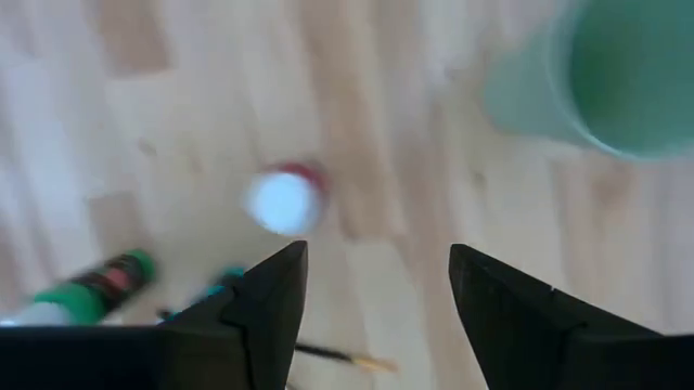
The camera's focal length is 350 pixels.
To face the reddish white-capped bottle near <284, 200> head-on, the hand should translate 0.04m to the left and 0.00m up.
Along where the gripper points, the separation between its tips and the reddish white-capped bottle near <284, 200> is 0.04m.
